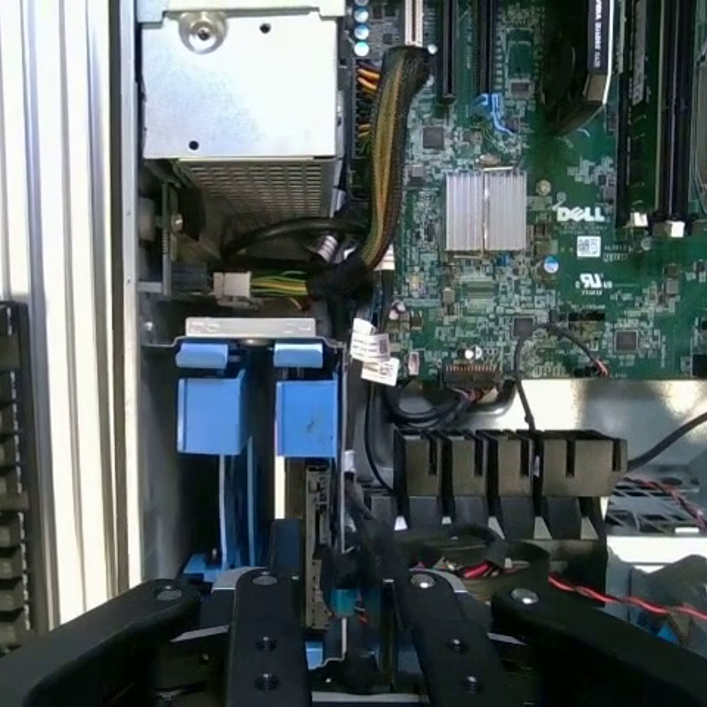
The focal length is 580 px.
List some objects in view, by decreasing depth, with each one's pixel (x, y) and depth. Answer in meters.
1. black cable bundle: [457, 402]; 0.325 m
2. silver heat sink: [485, 211]; 0.321 m
3. black graphics card: [576, 78]; 0.265 m
4. black cable bundle: [310, 227]; 0.250 m
5. black cable bundle: [405, 69]; 0.248 m
6. blue drive bracket: [212, 410]; 0.201 m
7. blue drive bracket: [307, 411]; 0.199 m

